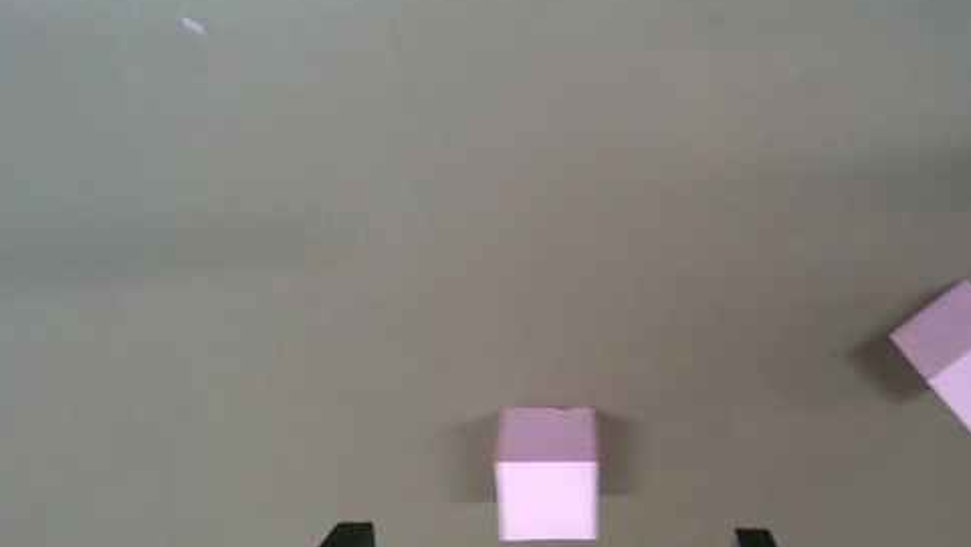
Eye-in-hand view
Q1. Viewing this photo upside down, on which side of the pink cube located at [548, 457] does the light pink block located at [961, 342] appear: left or right?
A1. left

Q2. If x increases rightward in the image, is the image x of the light pink block located at [961, 342] minus the image x of the pink cube located at [548, 457] positive or negative?
A2. positive

